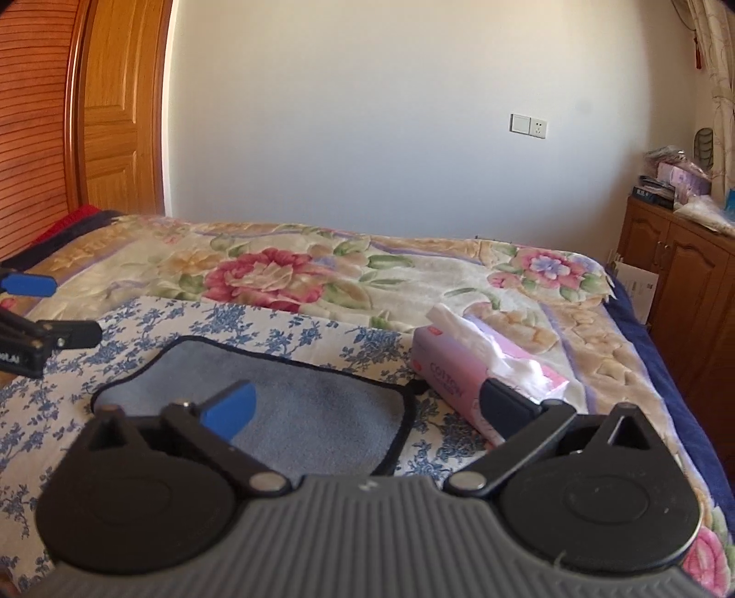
From the camera's point of view, is the wooden door at pixel <115, 115> more than 71 centimetres away?
[A] Yes
[B] No
-> [A] Yes
Pixel <201, 220> is how far from the camera?
[A] 183 centimetres
[B] 285 centimetres
-> [A] 183 centimetres
If you measured from the camera, would pixel <659, 268> or pixel <187, 40> be closer?
[A] pixel <187, 40>
[B] pixel <659, 268>
-> [B] pixel <659, 268>
Depth to pixel <194, 106>, please.
[A] 151 centimetres
[B] 37 centimetres
[C] 75 centimetres
[D] 306 centimetres
-> [A] 151 centimetres
Along the viewing direction, how far away is pixel <588, 282>?
[A] 105 centimetres
[B] 47 centimetres
[C] 70 centimetres
-> [C] 70 centimetres
From the wooden door at pixel <115, 115>, how far is pixel <139, 290>?
[A] 142 centimetres
[B] 303 centimetres
-> [A] 142 centimetres
Can you tell how far pixel <421, 366> is from the camera?
[A] 58 centimetres
[B] 38 centimetres
[C] 90 centimetres
[D] 24 centimetres
-> [B] 38 centimetres
